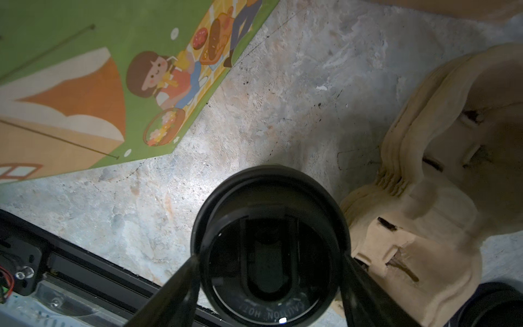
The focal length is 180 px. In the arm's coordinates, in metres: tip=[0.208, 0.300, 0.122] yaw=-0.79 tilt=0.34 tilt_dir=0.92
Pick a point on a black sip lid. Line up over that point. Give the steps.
Black sip lid: pixel (269, 243)
Where the gripper would land: (267, 266)
Error right in the picture ~ 0.001 m
Error up in the picture ~ 0.017 m
Picture right, in the arm's axes = (cos(yaw), sin(yaw)) = (cos(-0.79), sin(-0.79)) = (0.704, -0.710)
Picture up, in the arm's axes = (-sin(yaw), cos(yaw)) = (0.710, 0.704)
Move = error right * picture right + error up * picture up = 0.001 * (0.704, -0.710) + 0.017 * (0.710, 0.704) = (0.013, 0.011) m
New position = tip + move = (0.208, 0.300) + (0.013, 0.011) = (0.221, 0.311) m
Distance to move = sqrt(0.013**2 + 0.011**2) = 0.017 m
Lined up to begin with (within 0.02 m)? 0.017 < 0.02, so yes
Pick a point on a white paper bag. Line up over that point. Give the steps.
White paper bag: pixel (71, 84)
Where the gripper would land: (267, 266)
Error right in the picture ~ -0.082 m
Error up in the picture ~ 0.082 m
Picture right, in the arm's axes = (cos(yaw), sin(yaw)) = (cos(-0.79), sin(-0.79)) = (0.704, -0.710)
Picture up, in the arm's axes = (-sin(yaw), cos(yaw)) = (0.710, 0.704)
Move = error right * picture right + error up * picture up = -0.082 * (0.704, -0.710) + 0.082 * (0.710, 0.704) = (0.000, 0.116) m
New position = tip + move = (0.208, 0.300) + (0.000, 0.116) = (0.208, 0.416) m
Distance to move = sqrt(0.000**2 + 0.116**2) = 0.116 m
Lined up to begin with (within 0.02 m)? 0.116 >= 0.02, so no
